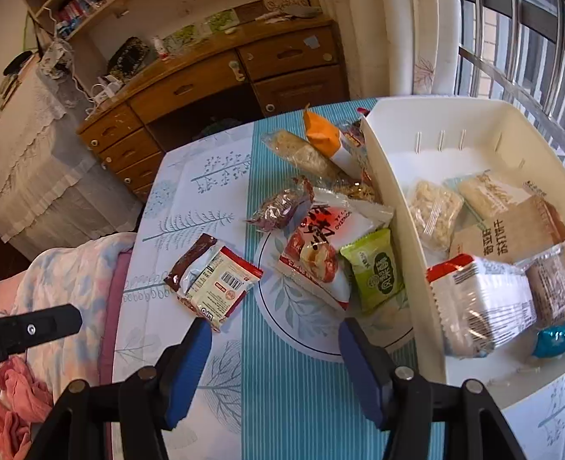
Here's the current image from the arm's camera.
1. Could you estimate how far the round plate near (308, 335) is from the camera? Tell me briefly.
Roughly 0.233 metres.
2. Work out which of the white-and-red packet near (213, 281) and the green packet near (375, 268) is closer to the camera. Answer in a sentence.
The green packet is nearer the lens.
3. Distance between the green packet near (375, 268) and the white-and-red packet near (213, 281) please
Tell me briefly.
About 0.173 metres, straight-line.
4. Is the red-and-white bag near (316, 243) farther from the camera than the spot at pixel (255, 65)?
no
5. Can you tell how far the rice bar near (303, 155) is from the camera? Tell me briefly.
Depth: 0.254 metres.
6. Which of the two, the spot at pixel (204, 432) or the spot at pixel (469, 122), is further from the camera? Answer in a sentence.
That would be the spot at pixel (469, 122).
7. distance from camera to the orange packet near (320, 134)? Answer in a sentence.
The camera is 0.240 metres from the orange packet near (320, 134).
